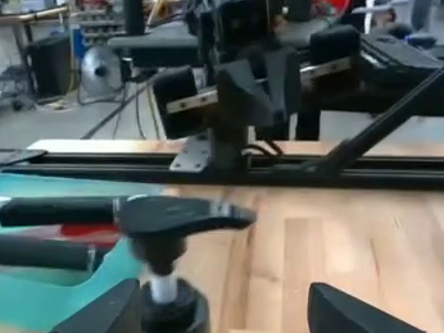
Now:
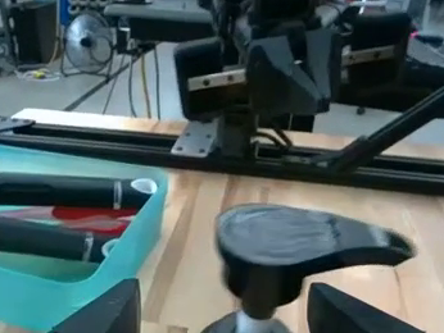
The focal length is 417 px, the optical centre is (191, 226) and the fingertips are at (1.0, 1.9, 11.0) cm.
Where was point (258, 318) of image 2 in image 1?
[164, 274]
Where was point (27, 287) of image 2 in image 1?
[38, 295]
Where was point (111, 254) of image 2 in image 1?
[107, 259]
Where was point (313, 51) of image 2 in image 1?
[271, 70]
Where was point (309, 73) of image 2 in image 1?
[267, 90]
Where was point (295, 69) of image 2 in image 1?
[256, 88]
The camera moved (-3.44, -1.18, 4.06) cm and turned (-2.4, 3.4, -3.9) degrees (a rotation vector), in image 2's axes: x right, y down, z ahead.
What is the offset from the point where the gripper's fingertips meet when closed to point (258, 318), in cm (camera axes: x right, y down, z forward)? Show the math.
Match in image 1: (164, 274)
Lens distortion: small
Corrected for the turn = (164, 274) rotated by (2.4, -3.4, 3.9) degrees = (137, 254)
Disparity in x = 137 - 258 = -121 px
Pixels from centre = 137 - 191 = -54 px
Depth = (focal length * move right - pixels from centre * move ahead) / disparity = (417 * (-3.44) - (-54) * 4.06) / (-121) = (-1434.48 - (-219.24)) / (-121) = -1215.24 / (-121) = 10.0 cm
Right of the camera = (x - centre x) * depth / focal length = (258 - 191) * 10.0 / 417 = 1.6 cm
Down from the camera = (y - centre y) * depth / focal length = (318 - 226) * 10.0 / 417 = 2.2 cm
From the fingertips = (right, down, depth) - fingertips = (1.6, 2.2, 10.0) - (1.0, 1.9, 11.0) = (0.6, 0.3, -1.0) cm
Would closing now pinch that exact spot? yes
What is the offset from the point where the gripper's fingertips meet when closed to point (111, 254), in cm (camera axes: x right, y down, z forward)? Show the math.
Match in image 1: (107, 259)
Lens distortion: small
Corrected for the turn = (107, 259) rotated by (2.4, -3.4, 3.9) degrees = (80, 235)
Disparity in x = 80 - 111 = -31 px
Pixels from centre = 80 - 191 = -111 px
Depth = (focal length * move right - pixels from centre * move ahead) / disparity = (417 * (-3.44) - (-111) * 4.06) / (-31) = (-1434.48 - (-450.66)) / (-31) = -983.82 / (-31) = 31.7 cm
Right of the camera = (x - centre x) * depth / focal length = (111 - 191) * 31.7 / 417 = -6.1 cm
Down from the camera = (y - centre y) * depth / focal length = (254 - 226) * 31.7 / 417 = 2.1 cm
From the fingertips = (right, down, depth) - fingertips = (-6.1, 2.1, 31.7) - (1.0, 1.9, 11.0) = (-7.1, 0.2, 20.7) cm
Would closing now pinch that exact spot? no
